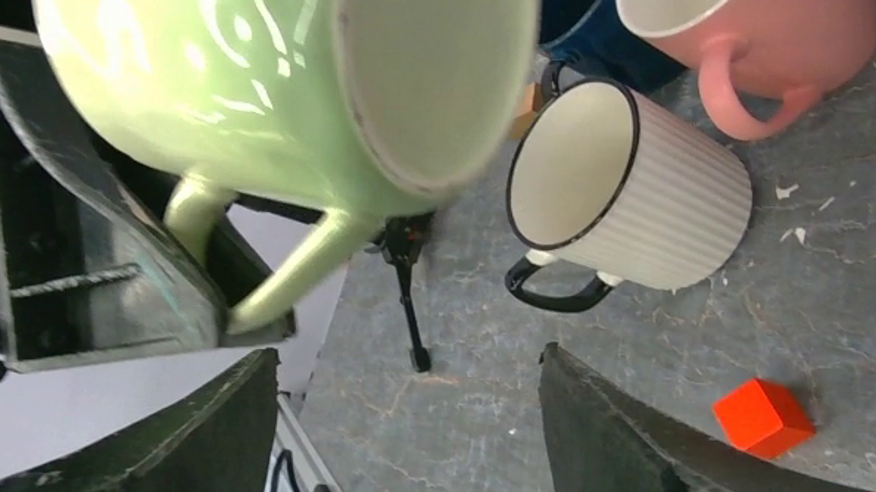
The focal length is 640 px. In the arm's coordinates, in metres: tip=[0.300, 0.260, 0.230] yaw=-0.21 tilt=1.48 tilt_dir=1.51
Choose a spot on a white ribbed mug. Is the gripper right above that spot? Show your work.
White ribbed mug: at (627, 195)
Spot straight below the gripper: (864, 477)
Gap right in the picture ≈ -0.019 m
Gap up in the picture ≈ 0.114 m
Picture right, in the arm's axes = (cos(yaw), sin(yaw)) = (cos(-0.21), sin(-0.21)) = (0.978, -0.208)
Picture up, in the arm's axes = (-sin(yaw), cos(yaw)) = (0.208, 0.978)
Move = gap right × picture right + gap up × picture up = -0.019 × (0.978, -0.208) + 0.114 × (0.208, 0.978) = (0.005, 0.115) m
New position = tip + move = (0.300, 0.260) + (0.005, 0.115) = (0.305, 0.375) m
Length of the move = √(0.005² + 0.115²) = 0.115 m
Lined up (within 0.02 m)? 0.115 ≥ 0.02, so no
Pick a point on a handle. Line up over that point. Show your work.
Handle: at (736, 124)
Spot straight below the gripper: (864, 477)
Gap right in the picture ≈ 0.028 m (measured parallel to the ground, though from here the point appears left of the landing spot)
Gap up in the picture ≈ 0.127 m
Picture right, in the arm's axes = (cos(yaw), sin(yaw)) = (cos(-0.21), sin(-0.21)) = (0.978, -0.208)
Picture up, in the arm's axes = (-sin(yaw), cos(yaw)) = (0.208, 0.978)
Move = gap right × picture right + gap up × picture up = 0.028 × (0.978, -0.208) + 0.127 × (0.208, 0.978) = (0.054, 0.118) m
New position = tip + move = (0.300, 0.260) + (0.054, 0.118) = (0.354, 0.378) m
Length of the move = √(0.054² + 0.118²) = 0.130 m
Lined up to begin with (within 0.02 m)? 0.130 ≥ 0.02, so no
